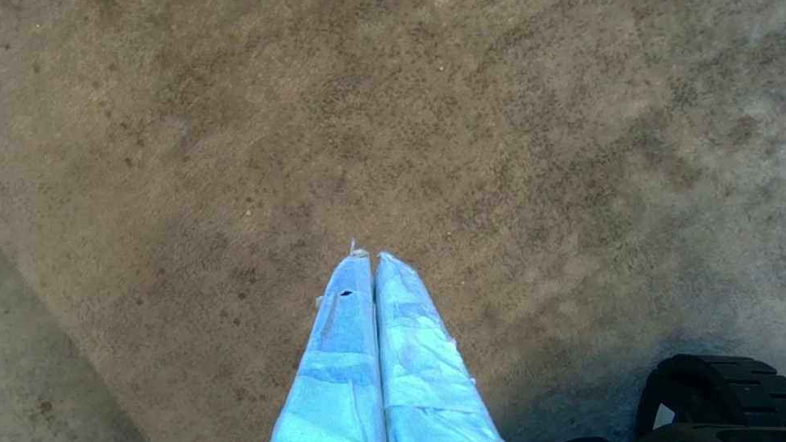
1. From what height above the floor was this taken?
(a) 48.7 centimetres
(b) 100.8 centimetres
(a) 48.7 centimetres
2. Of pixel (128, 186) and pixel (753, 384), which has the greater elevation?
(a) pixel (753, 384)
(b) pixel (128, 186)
(a) pixel (753, 384)
